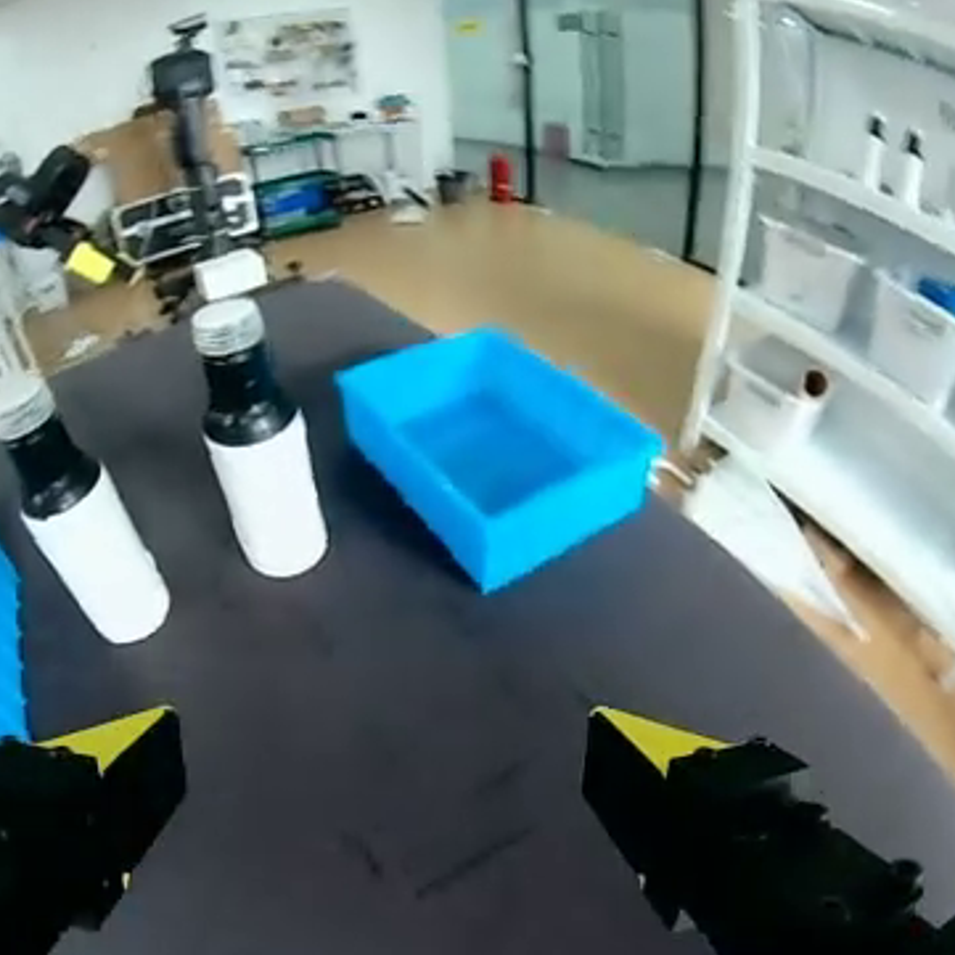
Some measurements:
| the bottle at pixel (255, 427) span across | 64 mm |
